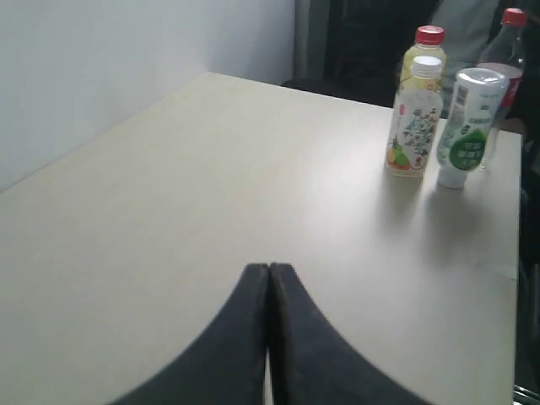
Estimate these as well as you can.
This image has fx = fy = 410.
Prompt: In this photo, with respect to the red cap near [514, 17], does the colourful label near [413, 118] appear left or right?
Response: left

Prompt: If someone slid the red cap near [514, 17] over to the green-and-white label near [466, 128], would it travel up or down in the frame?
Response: down

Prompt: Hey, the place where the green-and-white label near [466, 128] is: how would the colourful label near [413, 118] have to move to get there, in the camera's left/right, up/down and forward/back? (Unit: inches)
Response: 2.4 right / 0.7 down / 1.3 back

